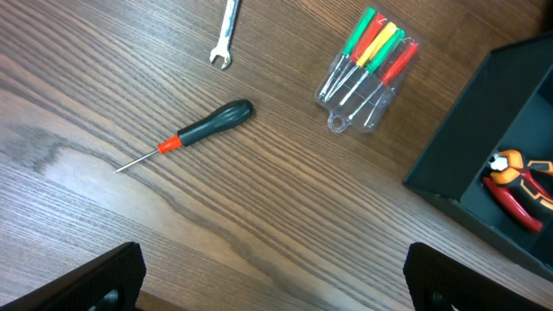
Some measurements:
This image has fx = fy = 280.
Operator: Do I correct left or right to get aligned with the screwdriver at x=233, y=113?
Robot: I'd say left.
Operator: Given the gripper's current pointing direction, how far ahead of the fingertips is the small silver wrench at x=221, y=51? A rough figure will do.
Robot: 22 cm forward.
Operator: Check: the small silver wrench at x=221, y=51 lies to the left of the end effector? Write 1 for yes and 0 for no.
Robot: 1
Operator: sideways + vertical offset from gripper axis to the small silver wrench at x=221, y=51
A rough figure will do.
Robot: Move 5 cm left and 4 cm up.
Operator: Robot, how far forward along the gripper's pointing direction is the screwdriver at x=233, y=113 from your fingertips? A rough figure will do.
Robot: About 18 cm, forward only.
